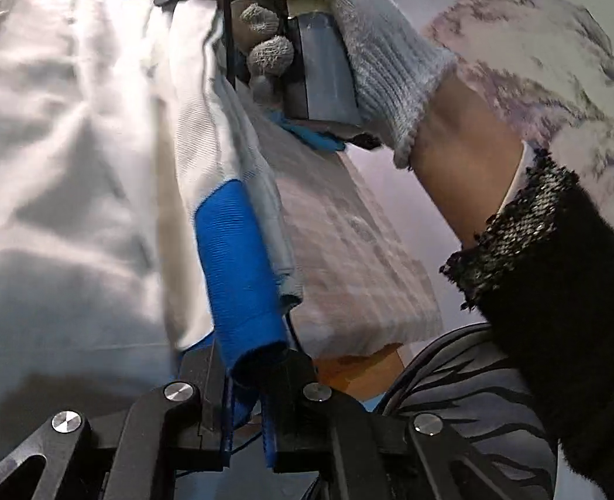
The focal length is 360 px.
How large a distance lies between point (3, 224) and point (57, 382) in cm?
7.5

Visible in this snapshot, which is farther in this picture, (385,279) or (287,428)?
(385,279)

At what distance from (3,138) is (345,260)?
1.166ft

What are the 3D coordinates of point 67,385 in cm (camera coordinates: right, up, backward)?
(-9.9, -6.0, -12.2)

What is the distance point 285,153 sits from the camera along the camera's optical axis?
49.1 cm

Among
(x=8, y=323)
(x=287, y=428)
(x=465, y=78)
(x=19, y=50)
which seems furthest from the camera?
(x=465, y=78)

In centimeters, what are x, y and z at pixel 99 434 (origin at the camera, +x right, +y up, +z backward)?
(-4.3, -4.2, -6.2)

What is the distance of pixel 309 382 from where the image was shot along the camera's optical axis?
9.1 cm

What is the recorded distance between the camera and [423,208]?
4.241 ft

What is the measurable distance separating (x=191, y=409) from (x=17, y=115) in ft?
0.677

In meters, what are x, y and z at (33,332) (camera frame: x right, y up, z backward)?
(-0.109, -0.036, -0.114)

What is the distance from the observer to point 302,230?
36.9cm

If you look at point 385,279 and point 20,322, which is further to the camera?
point 385,279

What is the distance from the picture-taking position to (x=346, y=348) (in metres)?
0.344

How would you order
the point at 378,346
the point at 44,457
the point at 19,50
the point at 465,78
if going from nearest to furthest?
the point at 44,457 < the point at 19,50 < the point at 378,346 < the point at 465,78

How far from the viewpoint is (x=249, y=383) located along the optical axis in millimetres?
90

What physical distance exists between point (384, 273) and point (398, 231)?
2.877 ft

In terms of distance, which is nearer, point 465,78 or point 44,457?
point 44,457

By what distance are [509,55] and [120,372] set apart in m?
1.503

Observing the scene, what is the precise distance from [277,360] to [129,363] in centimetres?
8.9

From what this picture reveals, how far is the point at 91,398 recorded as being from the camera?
12.9 cm

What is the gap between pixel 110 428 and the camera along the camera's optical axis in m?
0.064

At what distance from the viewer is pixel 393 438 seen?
0.072 m
